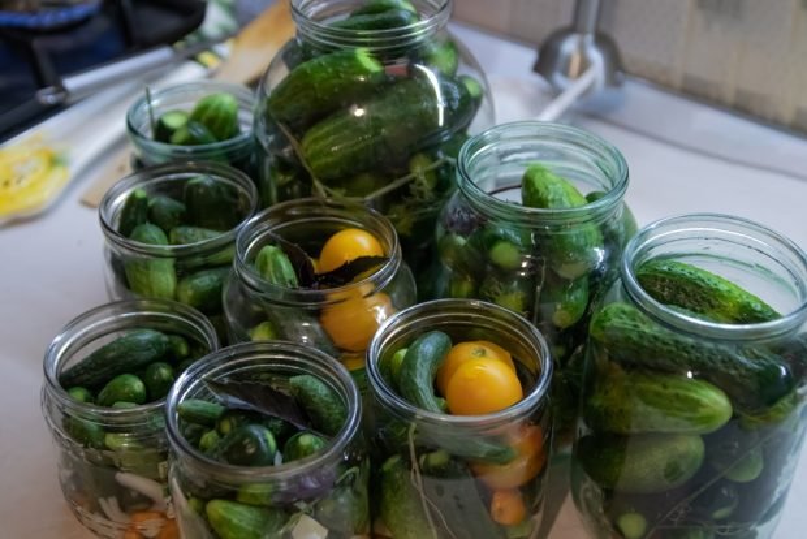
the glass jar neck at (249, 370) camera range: 0.665 meters
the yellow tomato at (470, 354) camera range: 0.657 meters
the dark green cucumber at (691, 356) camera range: 0.617 meters
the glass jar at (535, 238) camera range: 0.693 meters
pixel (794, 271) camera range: 0.673 meters
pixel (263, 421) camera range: 0.635 meters
